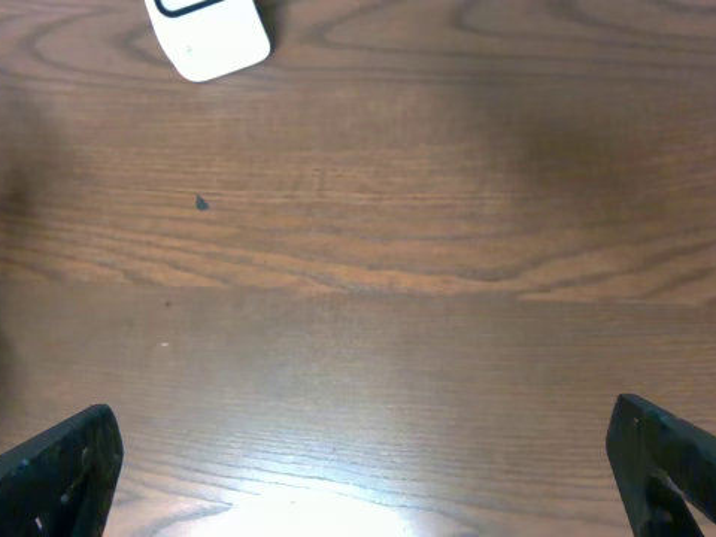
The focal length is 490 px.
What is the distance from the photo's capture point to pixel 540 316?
38.7 cm

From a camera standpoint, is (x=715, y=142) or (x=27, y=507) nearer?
(x=27, y=507)

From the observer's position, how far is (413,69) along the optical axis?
1.436 feet

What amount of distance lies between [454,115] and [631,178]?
0.510ft

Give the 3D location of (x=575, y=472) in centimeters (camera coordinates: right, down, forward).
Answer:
(16.4, 15.4, 36.5)

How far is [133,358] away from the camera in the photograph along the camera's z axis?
425 mm

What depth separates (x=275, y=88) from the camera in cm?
45.3

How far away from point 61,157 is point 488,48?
1.376 ft

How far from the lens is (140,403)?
41.8cm

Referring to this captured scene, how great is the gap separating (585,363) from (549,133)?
0.192 m

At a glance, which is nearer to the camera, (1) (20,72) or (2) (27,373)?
(2) (27,373)

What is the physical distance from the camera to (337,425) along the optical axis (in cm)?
39.3

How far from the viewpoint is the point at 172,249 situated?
438 mm

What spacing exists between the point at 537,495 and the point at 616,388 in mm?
102

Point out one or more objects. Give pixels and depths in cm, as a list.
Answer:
- scanner (206, 35): 41.1 cm

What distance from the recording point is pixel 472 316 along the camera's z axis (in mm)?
394

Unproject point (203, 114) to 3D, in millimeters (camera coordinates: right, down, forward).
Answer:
(-147, -147, 458)

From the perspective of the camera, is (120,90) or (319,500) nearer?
(319,500)
